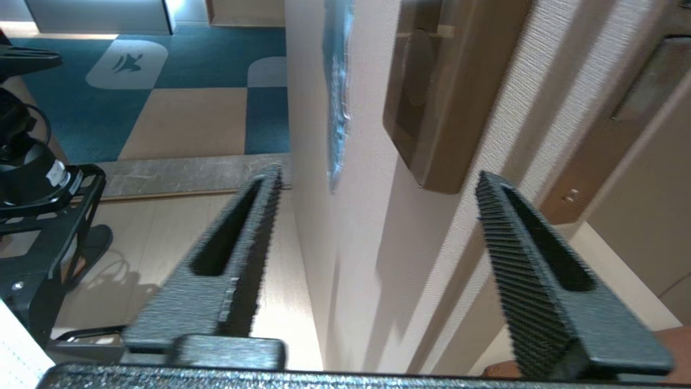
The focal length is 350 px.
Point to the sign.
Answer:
[337, 102]

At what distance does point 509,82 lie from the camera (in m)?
0.13

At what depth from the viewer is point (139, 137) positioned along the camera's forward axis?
161.6cm

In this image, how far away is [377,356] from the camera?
377mm

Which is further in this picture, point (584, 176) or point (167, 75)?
point (167, 75)

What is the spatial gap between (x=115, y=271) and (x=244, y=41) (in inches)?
79.77

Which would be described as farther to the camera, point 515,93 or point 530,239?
point 515,93

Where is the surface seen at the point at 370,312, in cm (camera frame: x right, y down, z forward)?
(2.5, 12.8, 38.1)

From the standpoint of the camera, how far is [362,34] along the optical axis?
0.30 metres

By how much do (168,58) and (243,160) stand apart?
4.176ft

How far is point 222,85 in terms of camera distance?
2.05 m

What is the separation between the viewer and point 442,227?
0.657ft

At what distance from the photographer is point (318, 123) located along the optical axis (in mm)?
570

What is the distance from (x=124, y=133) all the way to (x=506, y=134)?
1.89 metres

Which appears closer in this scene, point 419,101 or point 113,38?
point 419,101

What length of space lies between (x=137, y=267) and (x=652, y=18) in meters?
1.31

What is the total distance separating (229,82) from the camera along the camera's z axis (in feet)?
6.83

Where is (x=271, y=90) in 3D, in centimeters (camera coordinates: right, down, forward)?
(-44.8, -61.4, 205.0)
